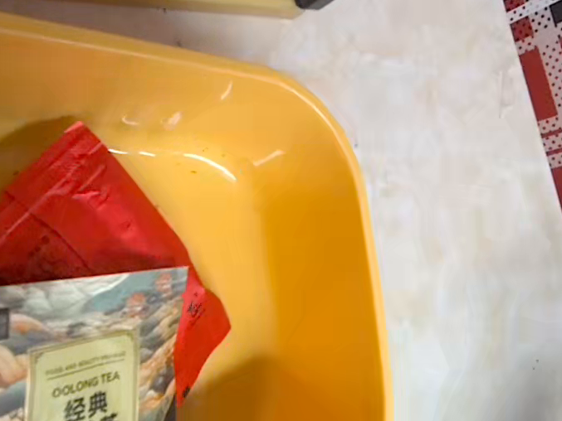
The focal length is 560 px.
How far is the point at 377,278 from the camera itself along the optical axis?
23.3 centimetres

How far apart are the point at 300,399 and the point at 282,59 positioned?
16.5 centimetres

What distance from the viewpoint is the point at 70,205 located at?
0.197 metres

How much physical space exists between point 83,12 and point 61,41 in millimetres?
87

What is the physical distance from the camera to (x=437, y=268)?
1.192 ft

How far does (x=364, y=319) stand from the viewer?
0.775 feet

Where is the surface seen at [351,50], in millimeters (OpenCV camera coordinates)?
(46, -95, 344)

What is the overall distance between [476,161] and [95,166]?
0.304m

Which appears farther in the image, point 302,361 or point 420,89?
point 420,89

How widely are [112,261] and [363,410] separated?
0.116 m

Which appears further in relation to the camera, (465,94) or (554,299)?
(554,299)

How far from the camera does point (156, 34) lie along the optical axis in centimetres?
25.7

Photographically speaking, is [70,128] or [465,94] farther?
[465,94]

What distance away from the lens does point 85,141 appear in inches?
7.98

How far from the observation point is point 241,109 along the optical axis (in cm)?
22.3

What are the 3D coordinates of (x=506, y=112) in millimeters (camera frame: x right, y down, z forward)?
(191, -78, 456)

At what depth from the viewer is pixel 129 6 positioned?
25.2 cm

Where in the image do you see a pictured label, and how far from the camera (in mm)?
(70, 393), 181 mm
